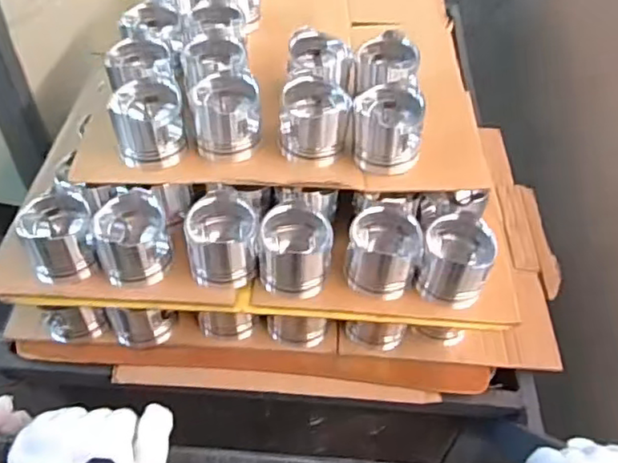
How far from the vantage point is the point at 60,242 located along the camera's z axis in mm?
742

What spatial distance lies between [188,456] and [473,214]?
0.443 m

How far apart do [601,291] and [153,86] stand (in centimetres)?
211.6

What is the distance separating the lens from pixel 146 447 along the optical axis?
51.0 centimetres

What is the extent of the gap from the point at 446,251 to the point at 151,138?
40.6 centimetres

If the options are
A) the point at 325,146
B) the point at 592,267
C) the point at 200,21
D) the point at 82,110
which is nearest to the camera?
the point at 325,146

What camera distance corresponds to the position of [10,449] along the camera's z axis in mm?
504

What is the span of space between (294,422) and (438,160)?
1.630 ft

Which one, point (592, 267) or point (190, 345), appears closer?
point (190, 345)

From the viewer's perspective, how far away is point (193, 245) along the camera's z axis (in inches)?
28.90

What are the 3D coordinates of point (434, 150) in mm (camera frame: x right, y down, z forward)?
(199, -128, 966)

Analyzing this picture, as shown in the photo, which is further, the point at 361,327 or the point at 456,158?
the point at 456,158

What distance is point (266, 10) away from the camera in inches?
42.34

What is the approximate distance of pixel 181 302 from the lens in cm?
77.3

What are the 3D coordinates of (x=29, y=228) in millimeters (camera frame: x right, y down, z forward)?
(-346, -3, 750)

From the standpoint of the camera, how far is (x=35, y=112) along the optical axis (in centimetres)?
153.1

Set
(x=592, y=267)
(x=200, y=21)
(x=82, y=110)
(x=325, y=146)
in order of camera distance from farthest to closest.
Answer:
(x=592, y=267) > (x=82, y=110) > (x=200, y=21) > (x=325, y=146)

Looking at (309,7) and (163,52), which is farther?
(309,7)

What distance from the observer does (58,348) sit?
32.31 inches

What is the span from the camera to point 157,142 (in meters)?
0.761

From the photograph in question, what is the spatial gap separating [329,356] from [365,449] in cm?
25.2

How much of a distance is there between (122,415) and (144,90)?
424 mm

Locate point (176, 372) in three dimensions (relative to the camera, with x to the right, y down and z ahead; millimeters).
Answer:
(-183, 196, 840)
